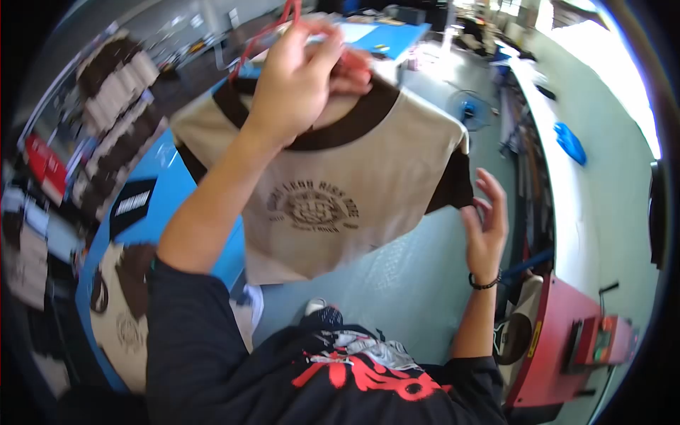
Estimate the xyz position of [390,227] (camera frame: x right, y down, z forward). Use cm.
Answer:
(11.2, 2.9, 42.5)

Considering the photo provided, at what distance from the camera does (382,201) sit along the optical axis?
1.125 feet

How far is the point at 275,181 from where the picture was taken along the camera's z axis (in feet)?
1.104

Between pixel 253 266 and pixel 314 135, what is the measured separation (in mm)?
560

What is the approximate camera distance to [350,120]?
0.766 feet

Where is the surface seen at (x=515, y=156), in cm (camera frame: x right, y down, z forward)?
(190.9, -58.8, 163.0)

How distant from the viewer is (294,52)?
0.453ft

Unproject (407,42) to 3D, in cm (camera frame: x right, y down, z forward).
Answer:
(74.5, -172.7, 161.6)

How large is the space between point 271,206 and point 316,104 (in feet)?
0.845

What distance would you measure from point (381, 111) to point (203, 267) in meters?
0.273

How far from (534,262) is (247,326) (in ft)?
6.105

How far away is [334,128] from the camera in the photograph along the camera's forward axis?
0.806 feet

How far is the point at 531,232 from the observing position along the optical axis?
113.5 centimetres

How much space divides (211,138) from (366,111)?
0.201 metres

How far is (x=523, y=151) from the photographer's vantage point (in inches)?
61.38

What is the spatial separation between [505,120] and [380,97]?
2887mm

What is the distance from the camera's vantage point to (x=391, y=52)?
139.5 cm

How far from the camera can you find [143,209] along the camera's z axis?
82.3cm
